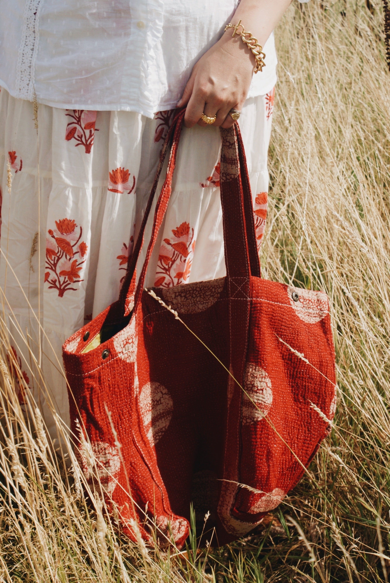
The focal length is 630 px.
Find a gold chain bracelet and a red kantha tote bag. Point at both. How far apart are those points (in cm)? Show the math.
Gold chain bracelet: pixel (250, 45), depth: about 79.0 cm
Red kantha tote bag: pixel (203, 379), depth: about 95.0 cm
Gap in the image plane: about 44.7 cm
Depth gap = 95.0 - 79.0 = 16.0 cm
Straight-line distance = sqrt(gap in the image plane^2 + depth gap^2) = sqrt(44.7^2 + 16.0^2) = 47.5 cm
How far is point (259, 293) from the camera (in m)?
0.86
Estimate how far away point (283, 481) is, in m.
0.93
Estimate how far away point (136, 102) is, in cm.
78.9
